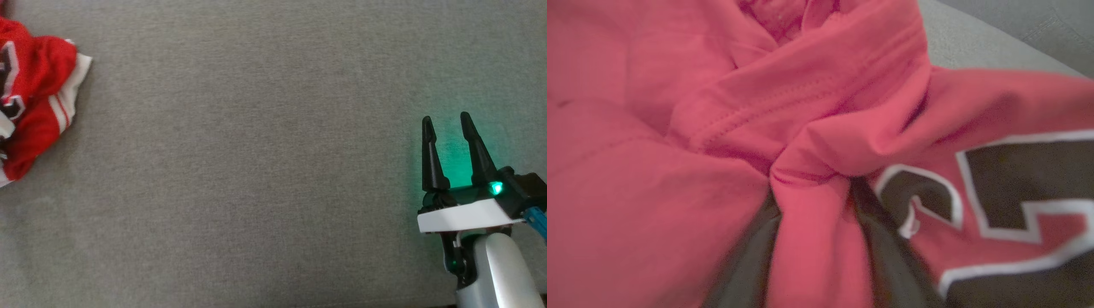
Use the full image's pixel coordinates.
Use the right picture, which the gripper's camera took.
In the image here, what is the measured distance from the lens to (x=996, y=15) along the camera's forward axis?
1.011ft

